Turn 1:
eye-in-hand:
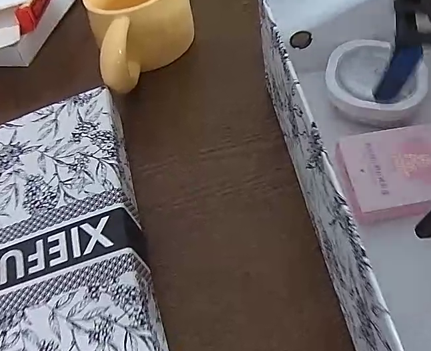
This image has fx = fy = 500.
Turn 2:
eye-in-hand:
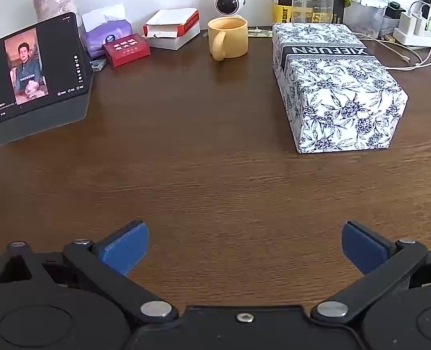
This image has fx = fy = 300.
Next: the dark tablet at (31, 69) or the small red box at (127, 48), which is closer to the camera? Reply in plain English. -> In the comparison between the dark tablet at (31, 69) and the small red box at (127, 48), the closer to the camera is the dark tablet.
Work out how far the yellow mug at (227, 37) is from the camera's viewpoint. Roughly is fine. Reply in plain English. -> In this image, the depth of the yellow mug at (227, 37) is roughly 60cm.
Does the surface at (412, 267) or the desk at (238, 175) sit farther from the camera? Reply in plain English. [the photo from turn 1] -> Of the surface at (412, 267) and the desk at (238, 175), the more distant from the viewpoint is the desk at (238, 175).
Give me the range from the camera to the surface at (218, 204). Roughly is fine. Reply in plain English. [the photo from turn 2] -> The camera is separated from the surface at (218, 204) by 38cm.
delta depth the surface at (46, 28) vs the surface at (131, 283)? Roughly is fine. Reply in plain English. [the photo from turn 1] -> The surface at (46, 28) is more remote from the camera than the surface at (131, 283) by 22cm.
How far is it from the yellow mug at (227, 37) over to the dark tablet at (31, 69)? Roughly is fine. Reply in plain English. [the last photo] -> Measured in 3D, the distance from the yellow mug at (227, 37) to the dark tablet at (31, 69) is 45cm.
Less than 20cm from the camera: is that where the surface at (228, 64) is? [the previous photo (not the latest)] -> No.
